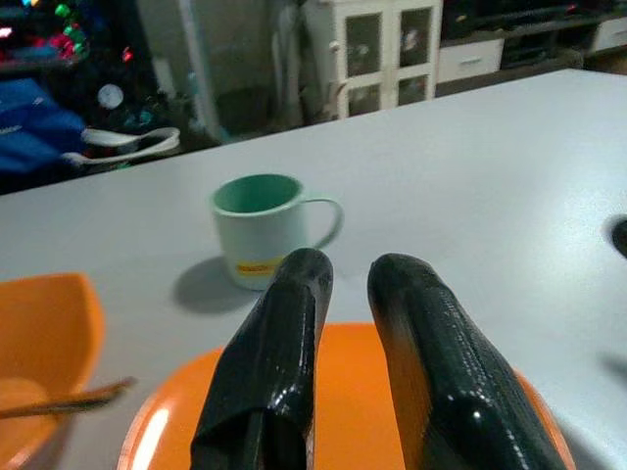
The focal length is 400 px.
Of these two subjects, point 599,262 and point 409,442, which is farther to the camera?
point 599,262

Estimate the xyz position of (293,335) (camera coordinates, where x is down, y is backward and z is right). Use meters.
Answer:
(0.016, -0.066, -0.004)

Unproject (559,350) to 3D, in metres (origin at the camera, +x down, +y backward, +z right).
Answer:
(0.075, -0.264, 0.159)

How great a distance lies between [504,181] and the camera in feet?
1.569

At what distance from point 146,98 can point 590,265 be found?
3.082 feet

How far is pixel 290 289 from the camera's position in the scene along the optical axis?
0.257 feet

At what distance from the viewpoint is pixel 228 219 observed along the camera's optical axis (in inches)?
12.23

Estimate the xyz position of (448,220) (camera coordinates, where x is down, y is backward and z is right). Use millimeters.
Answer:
(-16, -411, 132)

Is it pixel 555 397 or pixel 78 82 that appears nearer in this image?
pixel 555 397

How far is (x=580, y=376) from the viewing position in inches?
9.68

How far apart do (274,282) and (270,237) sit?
22.8 centimetres

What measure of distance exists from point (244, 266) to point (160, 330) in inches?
3.17

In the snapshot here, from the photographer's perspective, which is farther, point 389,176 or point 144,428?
point 389,176

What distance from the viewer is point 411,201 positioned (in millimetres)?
452

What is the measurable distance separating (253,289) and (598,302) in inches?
10.53

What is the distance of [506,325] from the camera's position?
286 mm

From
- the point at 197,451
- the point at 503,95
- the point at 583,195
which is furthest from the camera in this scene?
the point at 503,95

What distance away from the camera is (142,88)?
95.2cm

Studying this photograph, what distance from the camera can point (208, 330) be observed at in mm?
302

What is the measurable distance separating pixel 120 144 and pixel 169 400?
60.3 centimetres

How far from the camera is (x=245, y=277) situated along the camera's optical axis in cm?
33.7

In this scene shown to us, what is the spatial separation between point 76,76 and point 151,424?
86.9cm

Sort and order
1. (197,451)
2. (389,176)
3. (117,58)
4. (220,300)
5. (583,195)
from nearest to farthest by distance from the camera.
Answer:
1. (197,451)
2. (220,300)
3. (583,195)
4. (389,176)
5. (117,58)
